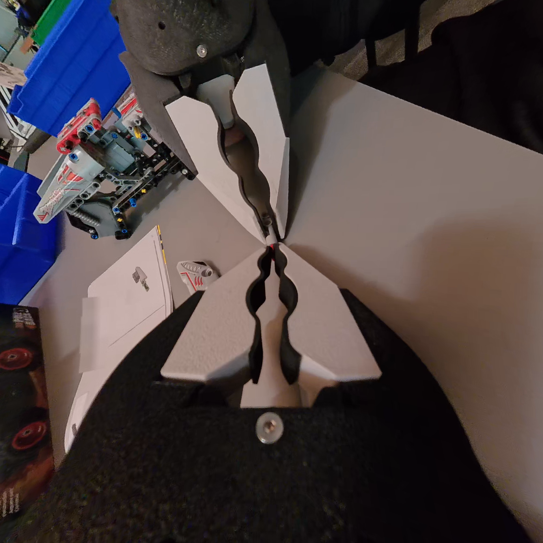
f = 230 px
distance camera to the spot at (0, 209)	16.9 inches
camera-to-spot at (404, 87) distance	9.0 inches
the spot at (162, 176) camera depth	9.4 inches
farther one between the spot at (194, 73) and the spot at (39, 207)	the spot at (39, 207)
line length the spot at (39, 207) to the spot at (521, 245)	13.9 inches
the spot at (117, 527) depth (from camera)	1.5 inches
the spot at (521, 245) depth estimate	4.2 inches
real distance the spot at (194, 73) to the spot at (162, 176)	5.0 inches
